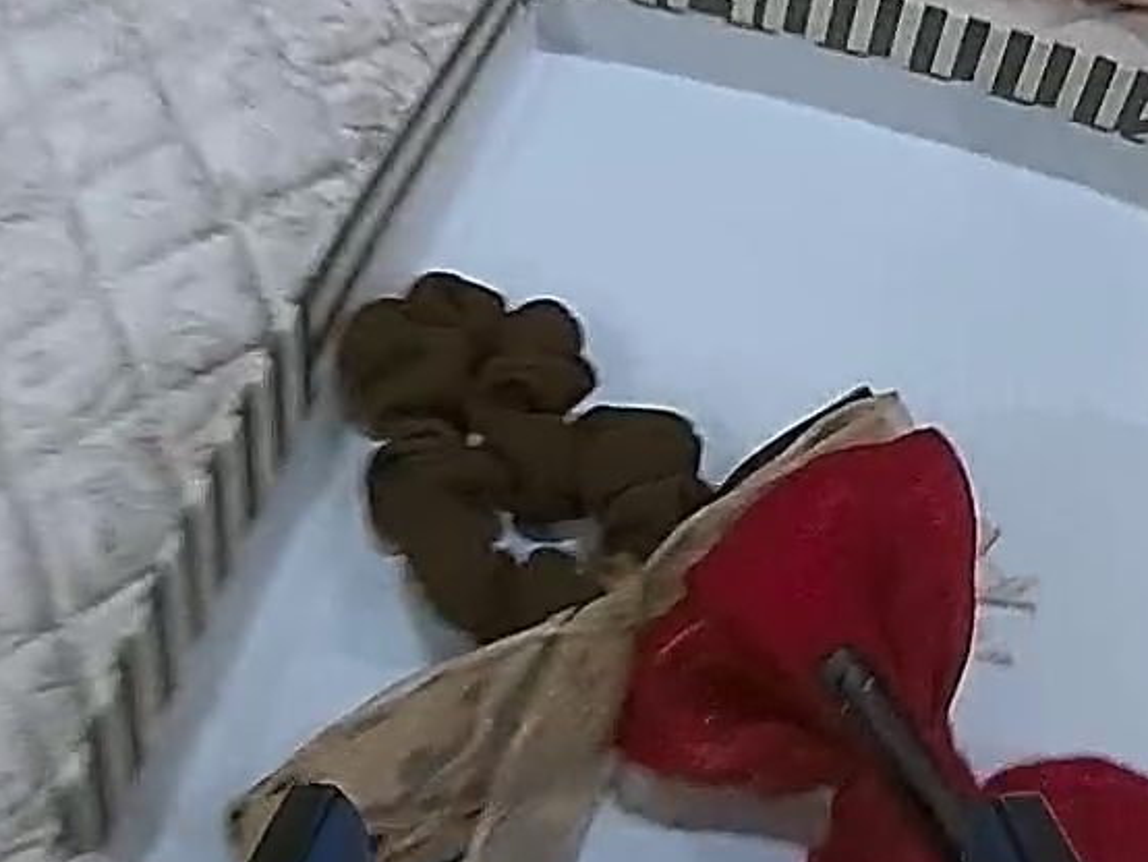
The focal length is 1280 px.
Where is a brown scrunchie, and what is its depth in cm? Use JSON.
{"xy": [463, 390], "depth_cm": 21.7}
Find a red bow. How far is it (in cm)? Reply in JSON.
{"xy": [854, 550], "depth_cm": 18.7}
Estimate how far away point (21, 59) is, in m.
0.30
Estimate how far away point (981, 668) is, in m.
0.22
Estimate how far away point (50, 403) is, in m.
0.24
